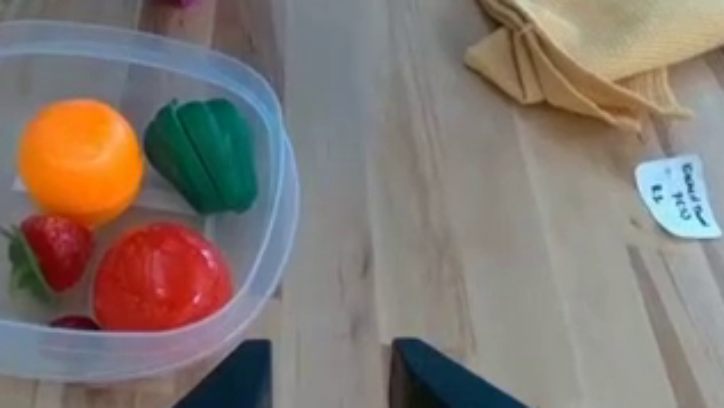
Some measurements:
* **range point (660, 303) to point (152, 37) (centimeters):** 29.6
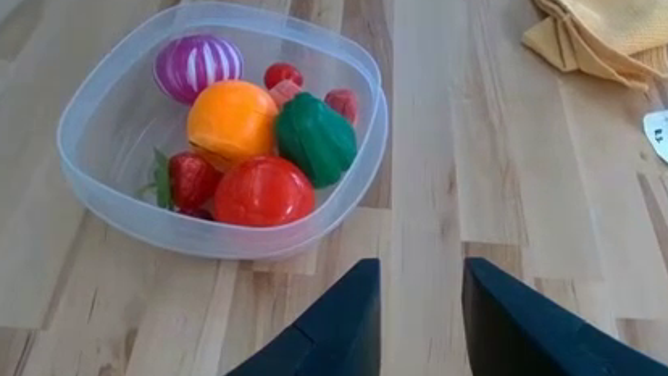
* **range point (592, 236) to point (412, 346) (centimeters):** 14.5
